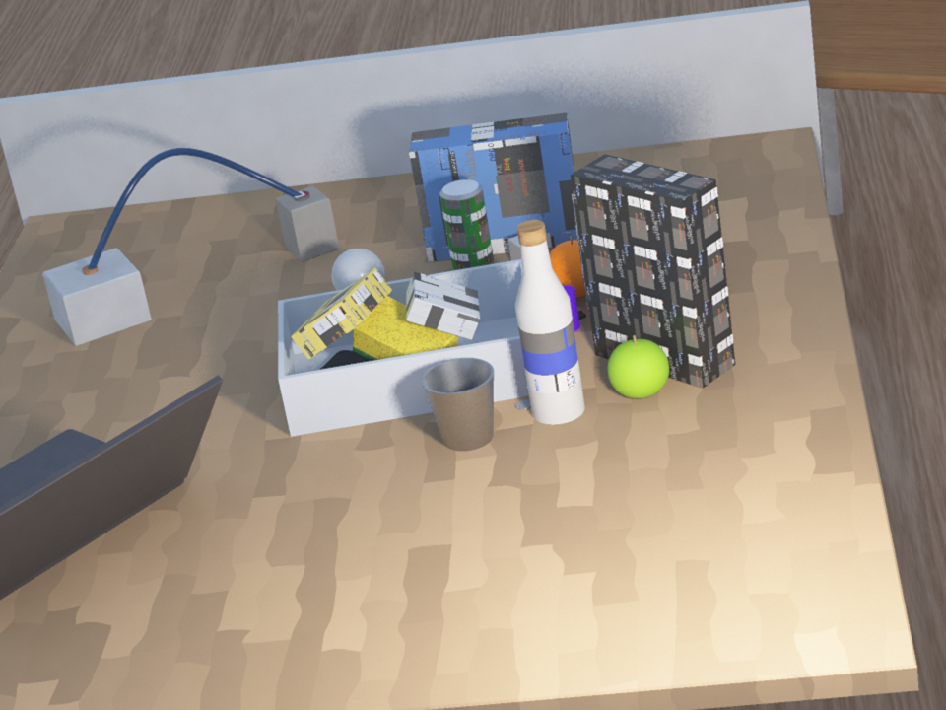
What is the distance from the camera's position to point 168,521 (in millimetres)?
2463

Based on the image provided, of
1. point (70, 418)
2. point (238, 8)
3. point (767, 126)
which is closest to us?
point (70, 418)

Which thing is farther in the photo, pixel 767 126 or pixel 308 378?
pixel 767 126

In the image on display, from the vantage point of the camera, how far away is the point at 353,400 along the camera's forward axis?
8.437 feet

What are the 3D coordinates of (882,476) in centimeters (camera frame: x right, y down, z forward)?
(62.9, 18.7, 348.4)

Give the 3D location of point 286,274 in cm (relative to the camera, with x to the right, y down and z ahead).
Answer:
(-24.4, -10.5, 296.2)

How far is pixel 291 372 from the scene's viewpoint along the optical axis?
266.5cm

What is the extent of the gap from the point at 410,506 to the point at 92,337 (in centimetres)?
64.3

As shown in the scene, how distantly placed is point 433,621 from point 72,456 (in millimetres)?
581

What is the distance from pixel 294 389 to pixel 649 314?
0.409 m

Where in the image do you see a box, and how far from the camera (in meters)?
[506, 174], 2.868 meters

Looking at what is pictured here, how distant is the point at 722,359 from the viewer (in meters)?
2.557

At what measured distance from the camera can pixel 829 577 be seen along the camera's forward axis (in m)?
2.190

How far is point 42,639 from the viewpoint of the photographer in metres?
2.298

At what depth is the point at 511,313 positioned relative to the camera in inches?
108.40

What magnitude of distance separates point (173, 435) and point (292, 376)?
7.92 inches

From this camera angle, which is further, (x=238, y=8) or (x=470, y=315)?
(x=238, y=8)

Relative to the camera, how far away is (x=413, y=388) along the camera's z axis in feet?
8.432
